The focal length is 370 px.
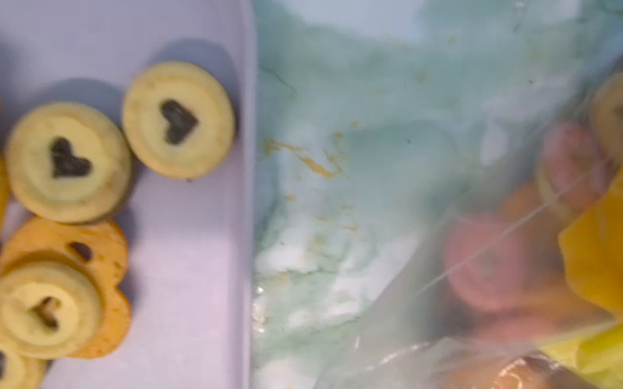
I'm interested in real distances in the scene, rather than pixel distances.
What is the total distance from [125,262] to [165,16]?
0.071 meters

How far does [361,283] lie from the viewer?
0.144 m

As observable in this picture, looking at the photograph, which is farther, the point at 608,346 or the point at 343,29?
the point at 343,29

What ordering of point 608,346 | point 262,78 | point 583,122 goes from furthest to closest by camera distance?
point 583,122, point 262,78, point 608,346

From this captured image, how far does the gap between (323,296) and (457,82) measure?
0.286 ft

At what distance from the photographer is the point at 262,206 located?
126 millimetres

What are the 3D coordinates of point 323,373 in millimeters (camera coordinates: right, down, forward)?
(5, 71, 150)

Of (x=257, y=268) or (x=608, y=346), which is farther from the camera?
(x=257, y=268)

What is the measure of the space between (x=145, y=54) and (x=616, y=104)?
14.7cm

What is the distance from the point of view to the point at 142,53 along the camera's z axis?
0.106 meters

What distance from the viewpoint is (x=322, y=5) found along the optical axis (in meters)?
0.117

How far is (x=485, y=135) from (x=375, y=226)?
5.0 cm

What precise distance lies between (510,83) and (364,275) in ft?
0.273

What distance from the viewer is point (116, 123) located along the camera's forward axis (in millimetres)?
109

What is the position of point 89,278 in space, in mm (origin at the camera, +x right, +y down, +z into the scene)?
(-70, 25, 109)

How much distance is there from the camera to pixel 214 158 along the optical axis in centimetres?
10.9

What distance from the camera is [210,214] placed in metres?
0.122

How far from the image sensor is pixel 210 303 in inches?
5.12

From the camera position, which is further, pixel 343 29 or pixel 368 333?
pixel 368 333

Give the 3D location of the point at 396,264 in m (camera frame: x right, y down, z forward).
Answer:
(0.033, 0.026, 0.145)

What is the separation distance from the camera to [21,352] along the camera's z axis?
10.6 centimetres

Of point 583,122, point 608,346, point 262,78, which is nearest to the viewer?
point 608,346

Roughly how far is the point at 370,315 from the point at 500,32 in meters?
0.106
